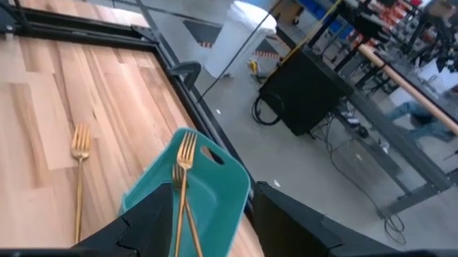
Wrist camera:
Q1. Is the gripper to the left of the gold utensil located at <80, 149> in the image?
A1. Nope

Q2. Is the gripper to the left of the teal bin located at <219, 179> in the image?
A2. Yep

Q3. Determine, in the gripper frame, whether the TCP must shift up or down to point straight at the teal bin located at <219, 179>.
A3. Down

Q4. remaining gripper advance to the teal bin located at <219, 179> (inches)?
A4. 12.4 in

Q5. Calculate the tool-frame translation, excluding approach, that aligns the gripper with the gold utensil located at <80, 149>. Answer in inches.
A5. 7.1 in left, then 3.7 in down

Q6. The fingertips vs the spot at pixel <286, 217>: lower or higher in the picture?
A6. Higher

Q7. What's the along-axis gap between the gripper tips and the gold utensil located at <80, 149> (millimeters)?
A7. 292 mm

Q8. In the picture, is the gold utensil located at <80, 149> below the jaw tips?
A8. Nope

